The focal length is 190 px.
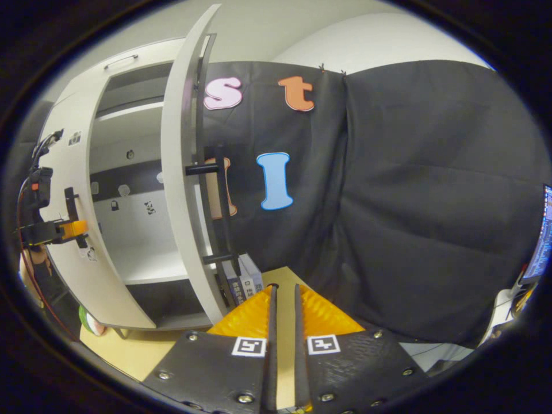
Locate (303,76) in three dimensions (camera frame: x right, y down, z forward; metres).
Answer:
(0.144, -0.821, 0.766)

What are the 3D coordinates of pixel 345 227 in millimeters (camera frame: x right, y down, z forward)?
(392, 129, 972)

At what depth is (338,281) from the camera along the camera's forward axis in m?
1.143

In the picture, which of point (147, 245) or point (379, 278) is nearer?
point (147, 245)

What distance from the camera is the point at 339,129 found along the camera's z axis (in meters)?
0.842

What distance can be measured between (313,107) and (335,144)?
254mm

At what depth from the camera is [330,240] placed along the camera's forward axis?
107.2 centimetres

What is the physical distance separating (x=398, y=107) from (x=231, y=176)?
0.834m

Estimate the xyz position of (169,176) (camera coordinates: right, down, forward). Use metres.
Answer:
(-0.075, -0.025, 0.113)

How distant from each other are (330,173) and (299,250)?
1.682 ft

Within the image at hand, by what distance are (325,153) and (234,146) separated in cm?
44.0

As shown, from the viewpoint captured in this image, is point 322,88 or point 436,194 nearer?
point 436,194

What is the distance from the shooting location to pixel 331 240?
1072mm

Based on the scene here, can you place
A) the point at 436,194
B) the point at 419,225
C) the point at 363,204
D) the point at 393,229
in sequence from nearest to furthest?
1. the point at 436,194
2. the point at 419,225
3. the point at 393,229
4. the point at 363,204

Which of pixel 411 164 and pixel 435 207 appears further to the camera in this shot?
pixel 411 164

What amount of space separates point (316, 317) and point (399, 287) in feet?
2.827

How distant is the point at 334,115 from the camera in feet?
2.687

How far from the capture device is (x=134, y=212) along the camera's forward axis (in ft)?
1.603

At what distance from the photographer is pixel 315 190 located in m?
0.900

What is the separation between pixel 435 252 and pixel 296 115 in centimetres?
94.3

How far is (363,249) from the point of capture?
0.862 metres

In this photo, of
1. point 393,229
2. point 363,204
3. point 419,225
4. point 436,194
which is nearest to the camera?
point 436,194

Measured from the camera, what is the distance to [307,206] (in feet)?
3.017
